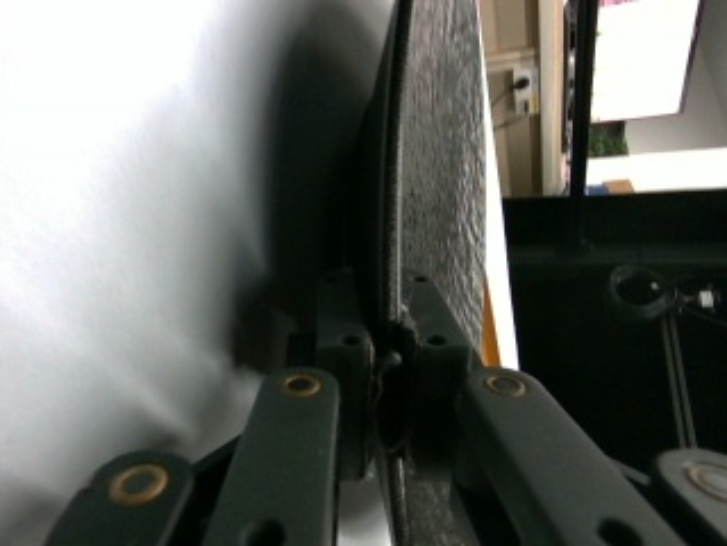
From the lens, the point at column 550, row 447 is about 61 millimeters away.
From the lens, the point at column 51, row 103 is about 63 millimeters away.
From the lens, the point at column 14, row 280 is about 60 millimeters away.
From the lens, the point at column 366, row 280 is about 100 millimeters away.
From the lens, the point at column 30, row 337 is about 63 millimeters away.
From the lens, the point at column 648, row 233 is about 1390 millimeters away.
